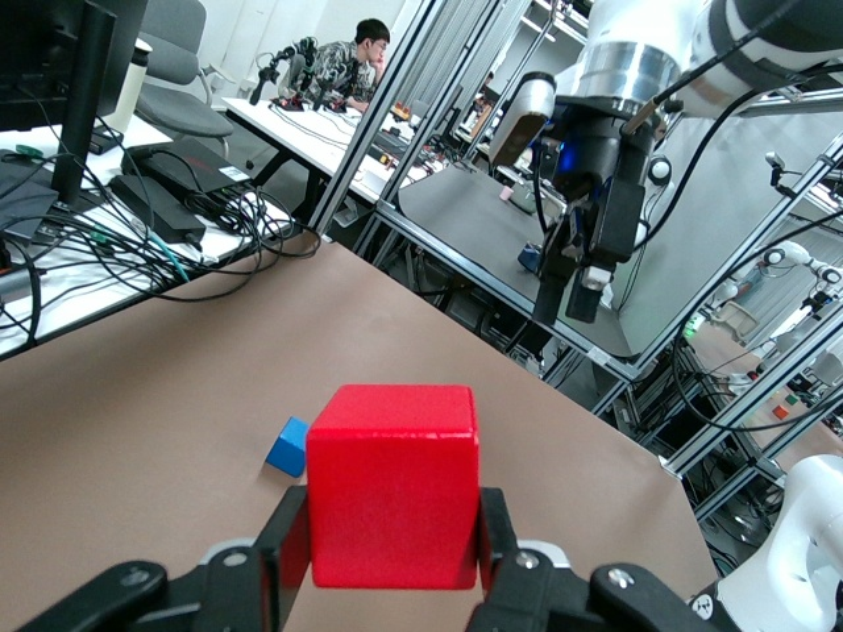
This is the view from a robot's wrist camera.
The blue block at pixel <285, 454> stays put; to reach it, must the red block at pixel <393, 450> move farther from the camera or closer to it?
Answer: farther
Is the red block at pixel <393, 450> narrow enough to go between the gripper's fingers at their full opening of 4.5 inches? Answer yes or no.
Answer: yes
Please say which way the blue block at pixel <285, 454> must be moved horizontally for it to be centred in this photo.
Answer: right
